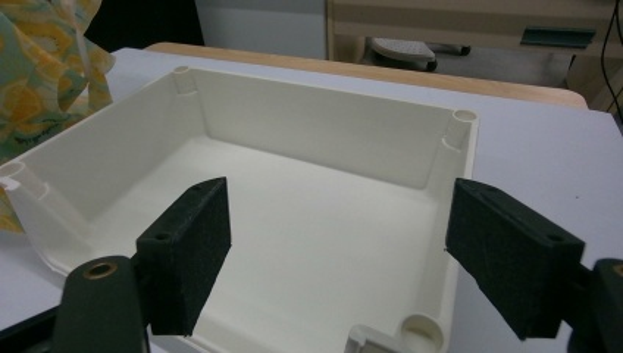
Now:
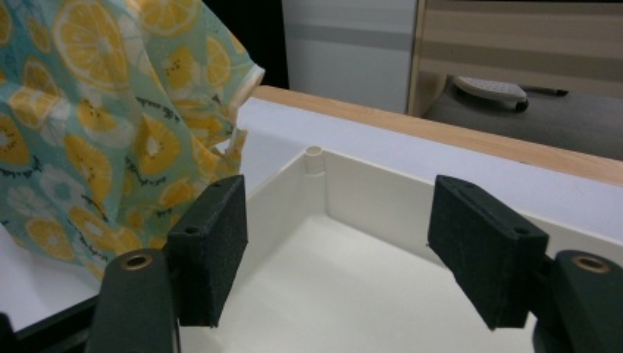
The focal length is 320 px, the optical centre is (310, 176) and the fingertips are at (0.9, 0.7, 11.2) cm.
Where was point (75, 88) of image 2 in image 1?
out of view
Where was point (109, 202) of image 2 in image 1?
out of view
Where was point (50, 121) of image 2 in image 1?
out of view
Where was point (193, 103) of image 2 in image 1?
[19, 1]
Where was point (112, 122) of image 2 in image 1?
out of view
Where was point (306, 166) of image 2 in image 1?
[176, 86]
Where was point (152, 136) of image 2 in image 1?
out of view
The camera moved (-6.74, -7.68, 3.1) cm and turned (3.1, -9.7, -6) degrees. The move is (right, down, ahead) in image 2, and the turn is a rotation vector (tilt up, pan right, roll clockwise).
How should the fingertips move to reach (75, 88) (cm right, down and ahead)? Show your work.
Same point in image 1: out of view, so can't triangulate
Estimated depth ≈ 19.1 cm
Right of the camera ≈ -14.2 cm
Down from the camera ≈ -5.3 cm
Offset = (right, down, depth) - fingertips = (-14.2, -5.3, 19.1) - (0.9, 0.7, 11.2) = (-15.1, -6.0, 7.9) cm
Between the fingers? no
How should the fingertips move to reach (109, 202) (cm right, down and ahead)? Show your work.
Same point in image 1: out of view, so can't triangulate
Estimated depth ≈ 20.7 cm
Right of the camera = (x - centre x) · depth / focal length = (109 - 310) · 20.7 / 320 = -13.0 cm
Down from the camera = (y - centre y) · depth / focal length = (202 - 176) · 20.7 / 320 = 1.7 cm
Offset = (right, down, depth) - fingertips = (-13.0, 1.7, 20.7) - (0.9, 0.7, 11.2) = (-13.9, 1.0, 9.5) cm
Between the fingers? no
